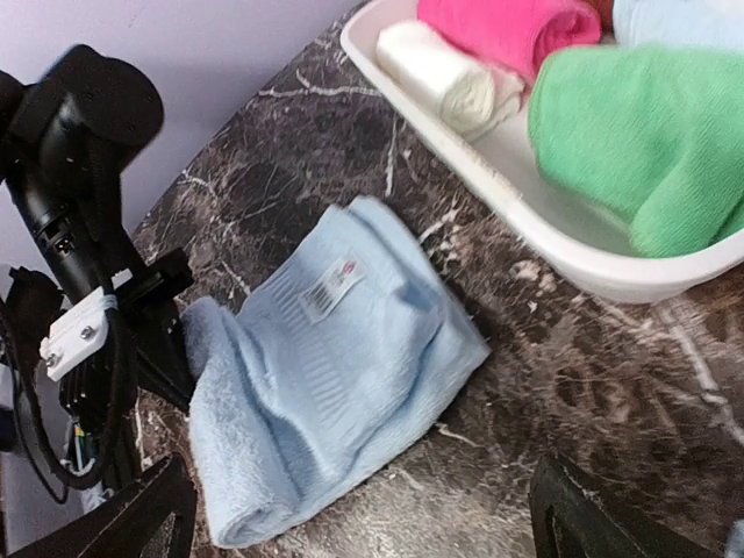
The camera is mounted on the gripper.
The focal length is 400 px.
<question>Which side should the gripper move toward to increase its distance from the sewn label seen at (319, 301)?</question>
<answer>Right.</answer>
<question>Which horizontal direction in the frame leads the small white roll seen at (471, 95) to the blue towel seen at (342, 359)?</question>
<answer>Left.</answer>
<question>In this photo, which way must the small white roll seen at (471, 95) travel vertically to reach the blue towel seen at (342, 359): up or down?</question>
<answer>Down.</answer>
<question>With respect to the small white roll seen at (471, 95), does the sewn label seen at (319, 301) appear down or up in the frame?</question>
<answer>Down.</answer>
